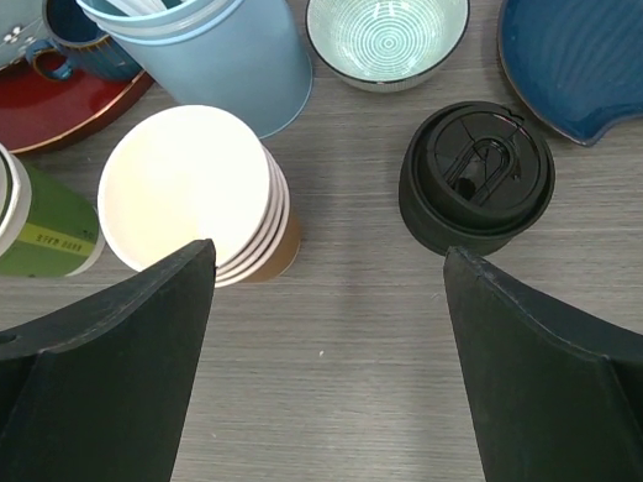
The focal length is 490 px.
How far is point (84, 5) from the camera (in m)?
0.25
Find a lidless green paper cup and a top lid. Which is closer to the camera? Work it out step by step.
Lidless green paper cup: at (58, 242), depth ≈ 31.3 cm
Top lid: at (484, 162), depth ≈ 28.4 cm
Compare the depths: 28.4 < 31.3
Closer: top lid
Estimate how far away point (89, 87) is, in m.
0.42
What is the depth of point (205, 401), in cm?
33.4
